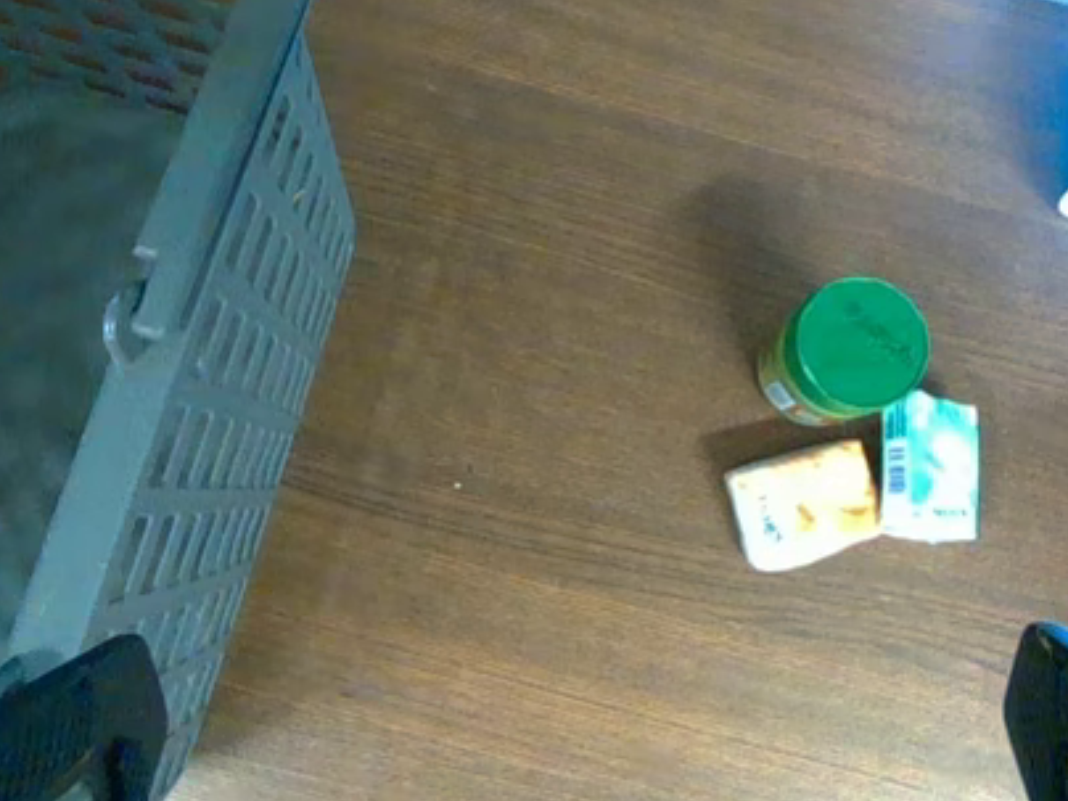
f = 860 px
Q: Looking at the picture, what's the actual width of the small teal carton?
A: approx. 52 millimetres
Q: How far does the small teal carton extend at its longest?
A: approx. 79 millimetres
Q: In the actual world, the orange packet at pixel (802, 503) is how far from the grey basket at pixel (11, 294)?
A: approx. 453 millimetres
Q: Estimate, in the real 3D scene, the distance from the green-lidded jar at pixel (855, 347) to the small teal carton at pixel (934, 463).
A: approx. 88 millimetres
